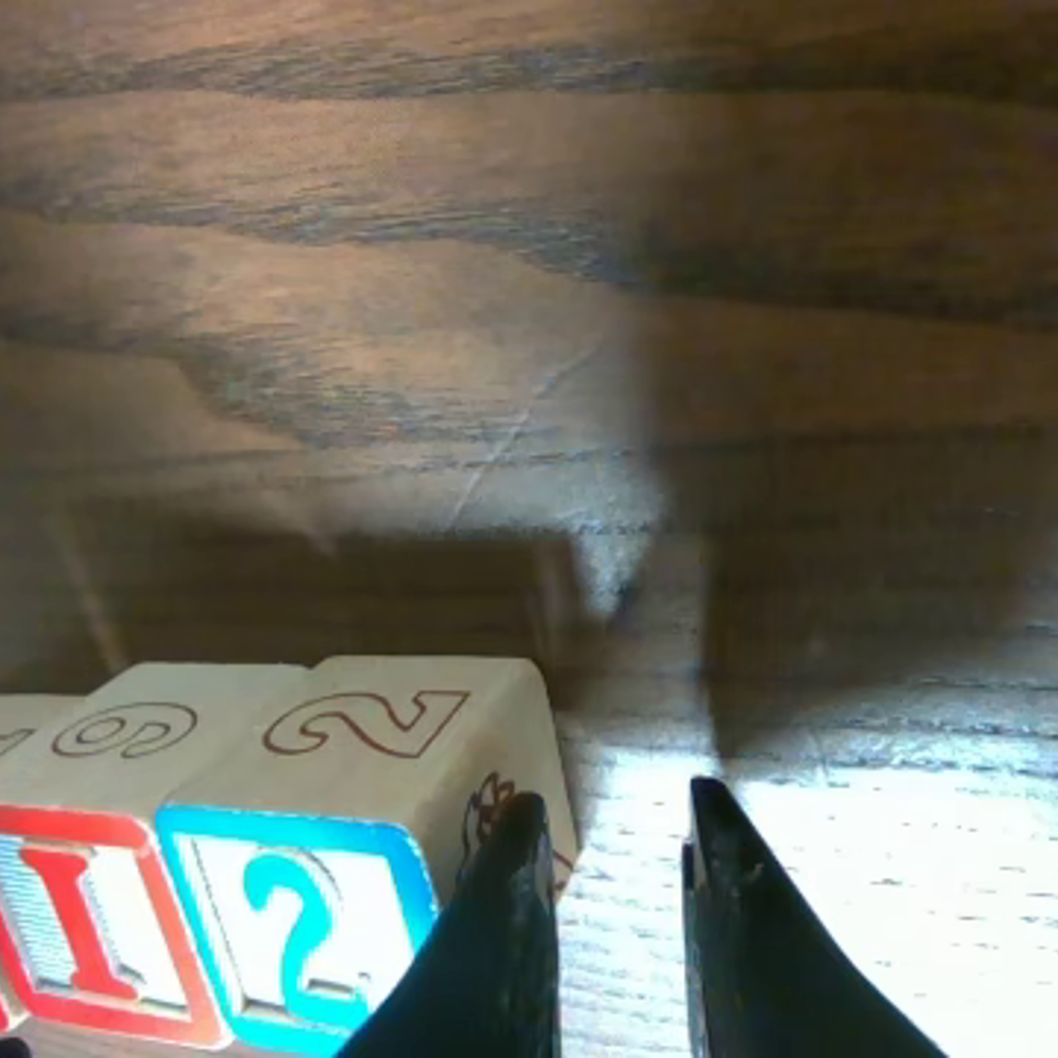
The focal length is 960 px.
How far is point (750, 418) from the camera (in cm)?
8.9
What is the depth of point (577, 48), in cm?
8.3
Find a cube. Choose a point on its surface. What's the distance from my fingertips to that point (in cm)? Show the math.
Where the fingertips would meet: at (591, 874), depth ≈ 9.5 cm
Cube: at (324, 833), depth ≈ 8.4 cm
Ahead = object depth − fingertip depth = 8.4 − 9.5 = -1.1 cm
Right of the fingertips ≈ -2.3 cm
Down from the fingertips ≈ -0.8 cm
Total distance = √(ahead² + right² + down²) = √((-1.1)² + (-2.3)² + (-0.8)²) = 2.7 cm
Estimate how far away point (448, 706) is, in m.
0.098
